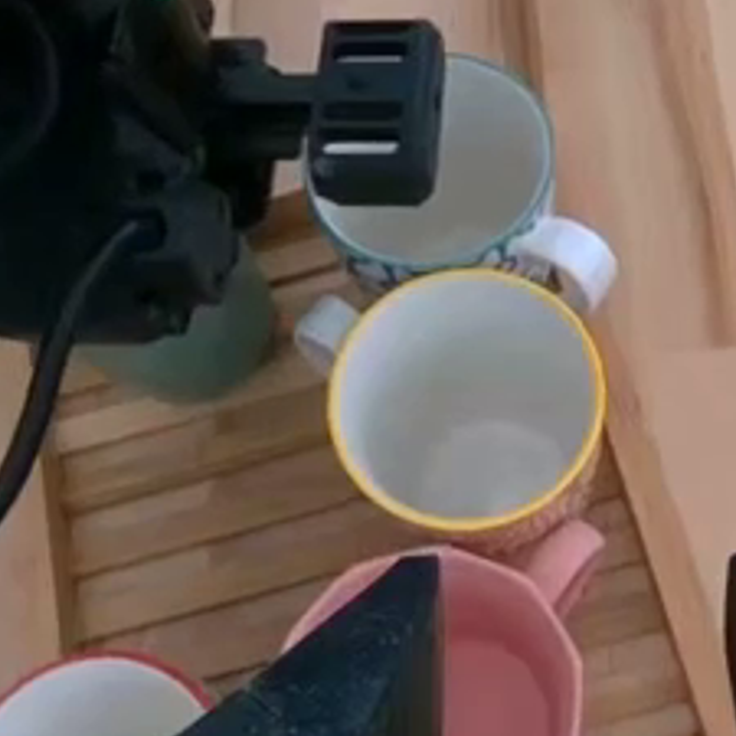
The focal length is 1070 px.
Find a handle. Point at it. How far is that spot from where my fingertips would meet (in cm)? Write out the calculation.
Where the fingertips would meet: pixel (602, 592), depth: about 10.9 cm
Handle: pixel (564, 243), depth: about 35.2 cm
Forward = object depth - fingertip depth = 35.2 - 10.9 = 24.3 cm
Right of the fingertips: about 1.1 cm
Down from the fingertips: about -7.4 cm
Distance = sqrt(forward^2 + right^2 + down^2) = sqrt(24.3^2 + 1.1^2 + (-7.4)^2) = 25.4 cm
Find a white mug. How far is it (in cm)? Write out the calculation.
Pixel: (485, 224)
Edges: (356, 284), (553, 161)
Apparent size = sqrt((553 - 356)^2 + (284 - 161)^2) = 232 px
Actual size: about 7.8 cm
Depth = focal length * actual size / apparent size = 1070 * 7.8 / 232 = 36.0 cm
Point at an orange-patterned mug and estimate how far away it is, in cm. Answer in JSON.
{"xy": [462, 368], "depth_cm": 38.0}
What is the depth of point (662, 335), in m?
0.447
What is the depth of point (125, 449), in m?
0.449
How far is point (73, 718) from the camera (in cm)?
30.5
